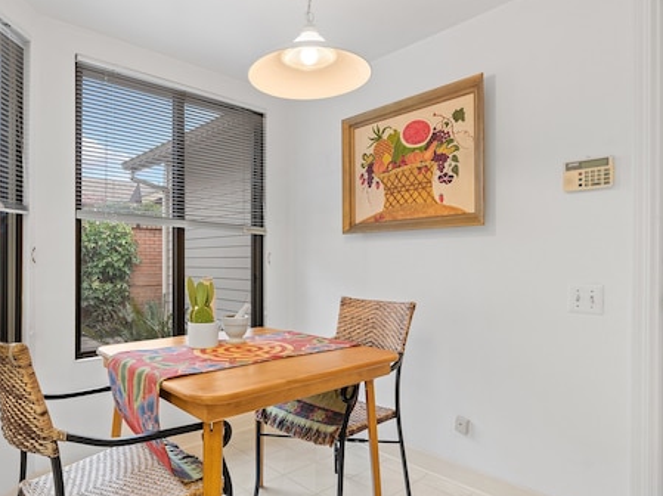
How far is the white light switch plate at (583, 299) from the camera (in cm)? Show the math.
Edge pixels: (568, 299), (603, 299)
Actual size ≈ 15.3 cm
Apparent size = 603 - 568 = 35 px
Focal length ≈ 440 px
Distance = focal length · actual size / apparent size = 440 · 15.3 / 35 = 192.3 cm
